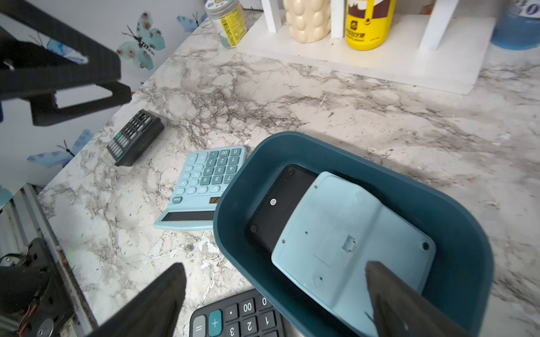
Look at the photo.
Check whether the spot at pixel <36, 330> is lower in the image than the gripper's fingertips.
yes

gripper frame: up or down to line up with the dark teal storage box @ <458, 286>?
down

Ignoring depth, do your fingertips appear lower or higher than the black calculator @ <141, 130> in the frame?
lower

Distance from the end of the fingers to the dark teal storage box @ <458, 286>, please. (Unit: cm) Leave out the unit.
18.2

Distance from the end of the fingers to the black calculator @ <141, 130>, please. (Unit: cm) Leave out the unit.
44.0

